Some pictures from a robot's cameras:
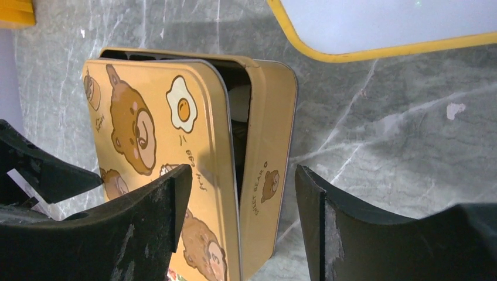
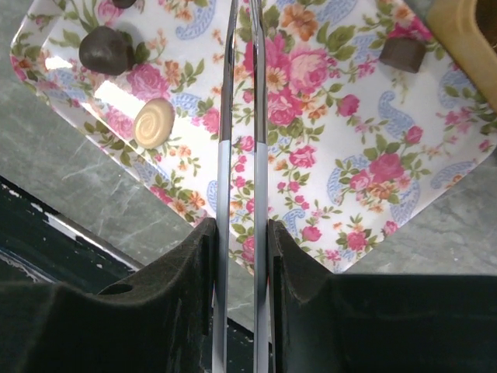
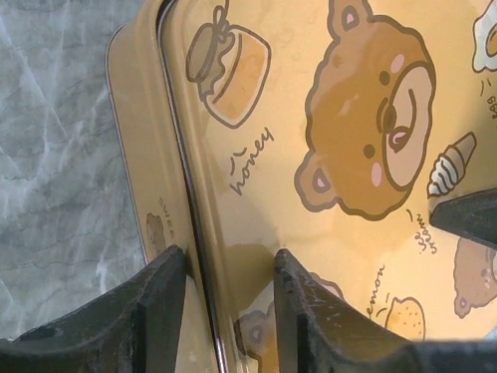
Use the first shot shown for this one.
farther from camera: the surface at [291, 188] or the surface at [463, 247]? the surface at [291, 188]
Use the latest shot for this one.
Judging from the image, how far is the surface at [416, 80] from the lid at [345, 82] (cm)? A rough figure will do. 4 cm
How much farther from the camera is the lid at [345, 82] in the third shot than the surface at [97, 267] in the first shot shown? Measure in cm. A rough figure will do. 10 cm
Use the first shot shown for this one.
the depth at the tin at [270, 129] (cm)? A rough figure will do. 17 cm
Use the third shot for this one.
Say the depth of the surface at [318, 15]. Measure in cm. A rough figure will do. 15 cm
